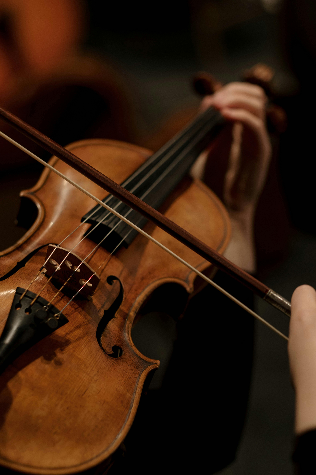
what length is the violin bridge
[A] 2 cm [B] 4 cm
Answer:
B
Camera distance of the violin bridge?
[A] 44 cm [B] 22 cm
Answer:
B
